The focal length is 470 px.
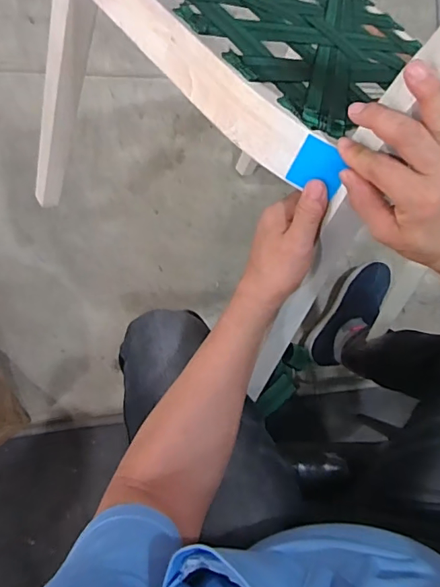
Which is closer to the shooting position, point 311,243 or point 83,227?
point 311,243

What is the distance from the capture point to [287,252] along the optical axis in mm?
441

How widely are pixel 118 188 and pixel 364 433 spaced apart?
0.81 metres

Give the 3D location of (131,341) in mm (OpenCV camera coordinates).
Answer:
(-111, 60, 583)

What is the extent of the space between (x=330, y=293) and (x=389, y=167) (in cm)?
77.0

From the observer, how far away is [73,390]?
1048 millimetres

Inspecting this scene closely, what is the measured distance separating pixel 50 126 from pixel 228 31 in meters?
0.35

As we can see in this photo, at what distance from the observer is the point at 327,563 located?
35.4 centimetres

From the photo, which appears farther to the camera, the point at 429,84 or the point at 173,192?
the point at 173,192

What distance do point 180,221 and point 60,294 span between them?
1.085 ft

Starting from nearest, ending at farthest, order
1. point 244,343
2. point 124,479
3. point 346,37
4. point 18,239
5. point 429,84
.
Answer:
1. point 429,84
2. point 124,479
3. point 244,343
4. point 346,37
5. point 18,239

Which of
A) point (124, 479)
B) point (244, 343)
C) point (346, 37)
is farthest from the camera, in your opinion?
point (346, 37)

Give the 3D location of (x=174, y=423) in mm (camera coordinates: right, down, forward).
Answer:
(-42, 121, 435)

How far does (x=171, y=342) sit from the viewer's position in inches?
21.80

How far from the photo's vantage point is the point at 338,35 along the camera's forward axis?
0.61 meters

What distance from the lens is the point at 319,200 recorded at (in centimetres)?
43.8

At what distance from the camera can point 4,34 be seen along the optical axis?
1146mm

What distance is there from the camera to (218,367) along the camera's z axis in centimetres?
45.0

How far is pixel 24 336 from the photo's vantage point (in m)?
1.06

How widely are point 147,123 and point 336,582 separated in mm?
1058

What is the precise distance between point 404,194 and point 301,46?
27.1cm

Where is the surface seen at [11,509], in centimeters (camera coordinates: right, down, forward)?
(-45.5, 46.9, 101.3)

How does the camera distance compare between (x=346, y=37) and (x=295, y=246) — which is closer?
(x=295, y=246)
